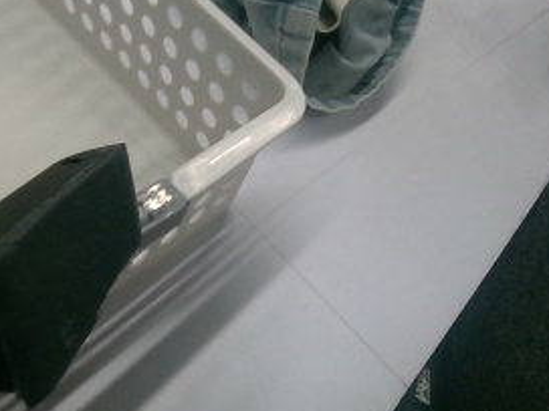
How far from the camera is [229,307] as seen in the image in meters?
0.20

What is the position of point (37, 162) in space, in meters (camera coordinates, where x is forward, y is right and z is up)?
(0.211, -0.106, 0.020)

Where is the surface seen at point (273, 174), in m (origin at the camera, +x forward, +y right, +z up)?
(0.243, 0.000, 0.017)

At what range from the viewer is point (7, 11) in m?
0.25

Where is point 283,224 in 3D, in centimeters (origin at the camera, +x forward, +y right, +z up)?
(22.8, 0.5, -1.0)

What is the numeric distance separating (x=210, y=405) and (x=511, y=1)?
498 millimetres

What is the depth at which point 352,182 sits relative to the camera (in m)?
0.26

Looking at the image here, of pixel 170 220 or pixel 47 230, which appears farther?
pixel 170 220

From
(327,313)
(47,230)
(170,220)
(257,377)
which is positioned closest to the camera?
(47,230)

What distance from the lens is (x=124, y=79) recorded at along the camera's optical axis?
238 mm

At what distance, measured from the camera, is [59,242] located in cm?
6.8

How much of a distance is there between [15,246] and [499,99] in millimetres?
373

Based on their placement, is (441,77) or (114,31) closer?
(114,31)

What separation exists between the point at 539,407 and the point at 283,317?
5.57 inches

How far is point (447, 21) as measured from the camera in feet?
1.27

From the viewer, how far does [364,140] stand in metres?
0.28

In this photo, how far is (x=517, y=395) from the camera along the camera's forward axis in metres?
0.21

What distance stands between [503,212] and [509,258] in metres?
0.03

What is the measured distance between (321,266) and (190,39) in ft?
0.40

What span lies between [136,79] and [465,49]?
28.7 cm

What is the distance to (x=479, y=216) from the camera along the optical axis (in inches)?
10.57

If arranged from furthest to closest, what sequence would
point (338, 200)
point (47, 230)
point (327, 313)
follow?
point (338, 200) → point (327, 313) → point (47, 230)

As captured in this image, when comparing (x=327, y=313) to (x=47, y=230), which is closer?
(x=47, y=230)
